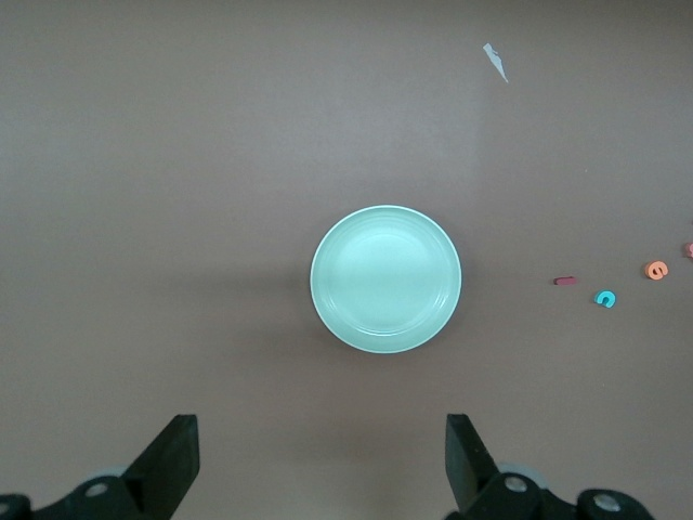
Q: Before grasping the green plate located at 386,277, what lateral and vertical alignment move is needed? Roughly is fine.
A: Right 2 inches, up 0 inches
Q: How far does the arm still need to advance before the fingertips are even with the green plate located at 386,277? Roughly is fine.
A: Approximately 16 inches
